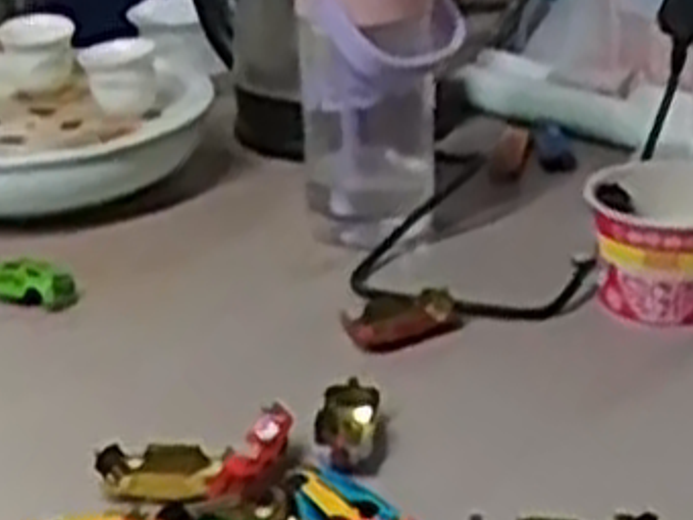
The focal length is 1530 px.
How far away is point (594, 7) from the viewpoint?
3.822 feet

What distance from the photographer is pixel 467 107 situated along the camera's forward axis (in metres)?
1.114

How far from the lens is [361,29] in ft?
2.895

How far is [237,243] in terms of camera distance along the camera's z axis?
0.939 meters

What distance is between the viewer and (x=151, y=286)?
89.1 cm

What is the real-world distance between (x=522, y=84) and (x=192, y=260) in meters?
0.308

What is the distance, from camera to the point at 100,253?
35.05 inches

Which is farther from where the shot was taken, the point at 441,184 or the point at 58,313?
the point at 441,184

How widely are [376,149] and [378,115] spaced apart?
2.6 cm

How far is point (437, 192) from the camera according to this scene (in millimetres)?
969

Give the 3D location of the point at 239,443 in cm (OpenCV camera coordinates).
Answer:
(-4.9, 8.4, 69.7)

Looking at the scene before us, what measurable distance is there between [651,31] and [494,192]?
0.166m

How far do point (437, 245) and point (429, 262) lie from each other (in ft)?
0.039

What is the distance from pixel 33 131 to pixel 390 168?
0.258 m

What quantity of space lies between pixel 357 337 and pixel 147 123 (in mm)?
315

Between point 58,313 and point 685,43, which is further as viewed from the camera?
point 685,43

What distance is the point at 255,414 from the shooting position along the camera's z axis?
71.4 centimetres

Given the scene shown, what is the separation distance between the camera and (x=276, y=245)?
956 mm

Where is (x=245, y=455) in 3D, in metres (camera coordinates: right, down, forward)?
(-0.046, 0.089, 0.693)

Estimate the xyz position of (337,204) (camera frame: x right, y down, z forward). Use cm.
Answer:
(-0.6, -3.4, 95.2)
